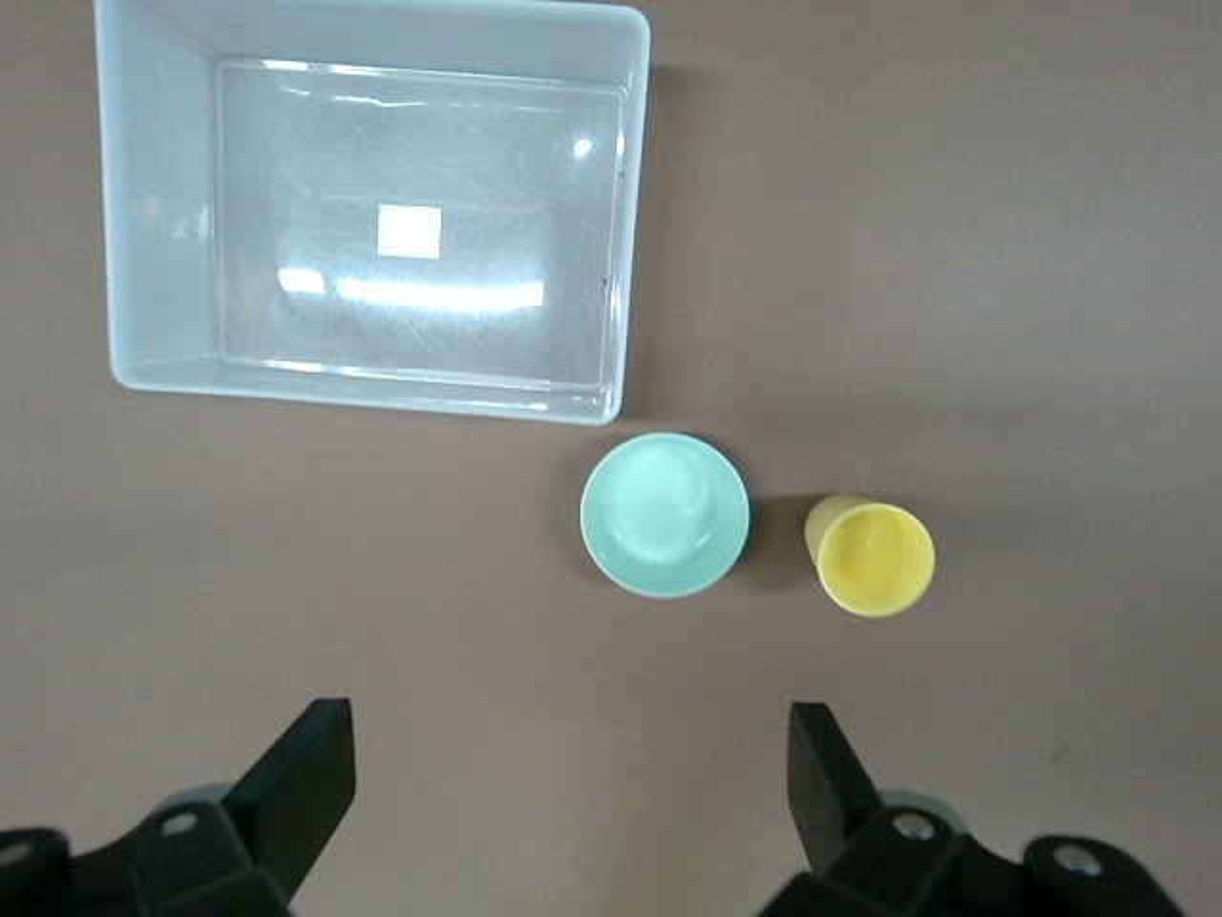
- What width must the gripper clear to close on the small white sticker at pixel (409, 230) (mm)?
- About 45 millimetres.
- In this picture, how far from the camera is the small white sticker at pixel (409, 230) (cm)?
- About 53.7 centimetres.
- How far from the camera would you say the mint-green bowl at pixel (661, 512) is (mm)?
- About 569 millimetres.
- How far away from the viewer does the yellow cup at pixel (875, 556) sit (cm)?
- About 54.3 centimetres.
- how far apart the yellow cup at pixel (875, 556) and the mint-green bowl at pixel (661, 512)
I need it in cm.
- About 16.1 centimetres.
